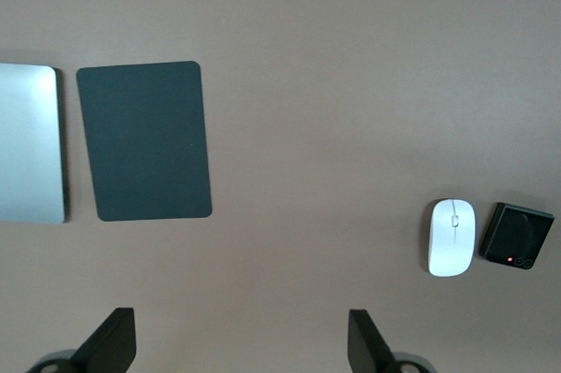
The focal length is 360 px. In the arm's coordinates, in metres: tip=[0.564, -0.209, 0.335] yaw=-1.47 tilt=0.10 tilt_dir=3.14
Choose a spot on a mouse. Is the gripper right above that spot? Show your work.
Mouse: at (452, 237)
Going straight down, the gripper lands at: (259, 190)
Error right in the picture ≈ 0.259 m
Error up in the picture ≈ -0.063 m
Picture right, in the arm's axes = (cos(yaw), sin(yaw)) = (cos(-1.47), sin(-1.47)) = (0.101, -0.995)
Picture up, in the arm's axes = (-sin(yaw), cos(yaw)) = (0.995, 0.101)
Move = error right × picture right + error up × picture up = 0.259 × (0.101, -0.995) + (-0.063) × (0.995, 0.101) = (-0.037, -0.264) m
Goal = tip + move = (0.564, -0.209) + (-0.037, -0.264) = (0.527, -0.473) m
Length of the move = √((-0.037)² + (-0.264)²) = 0.267 m
Lined up (within 0.02 m)? 0.267 ≥ 0.02, so no
